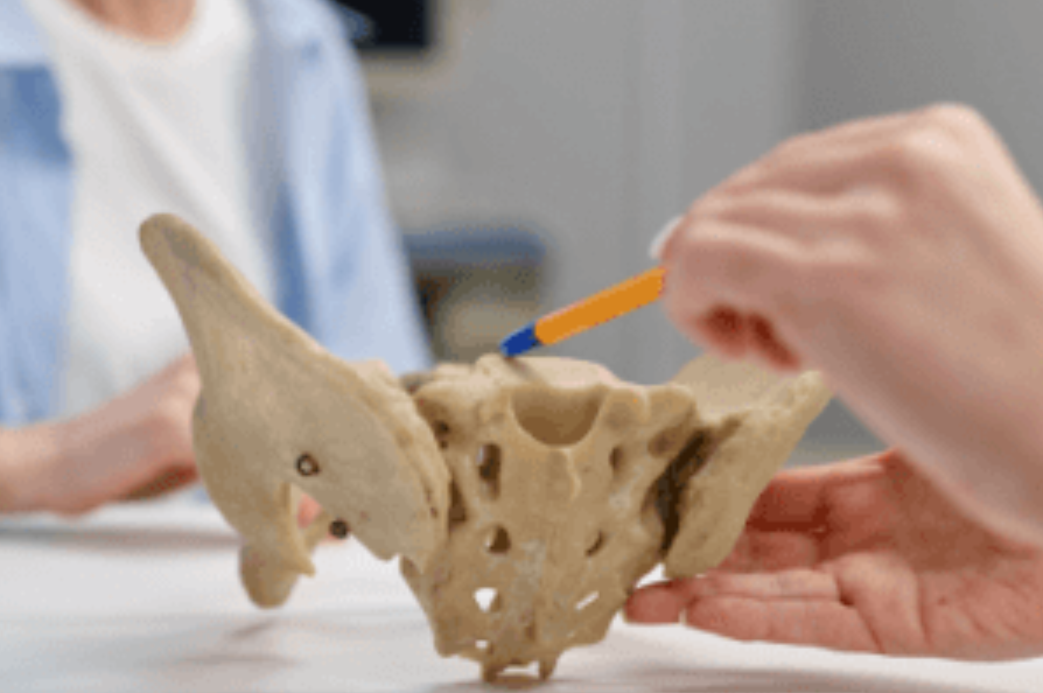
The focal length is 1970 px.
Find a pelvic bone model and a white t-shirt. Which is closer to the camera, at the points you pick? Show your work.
Pelvic bone model: at (470, 463), depth ≈ 56.3 cm
White t-shirt: at (141, 162), depth ≈ 109.9 cm
Comparison: 56.3 < 109.9
Answer: pelvic bone model
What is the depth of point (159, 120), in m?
1.109
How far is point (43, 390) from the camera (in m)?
1.049
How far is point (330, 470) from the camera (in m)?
0.563
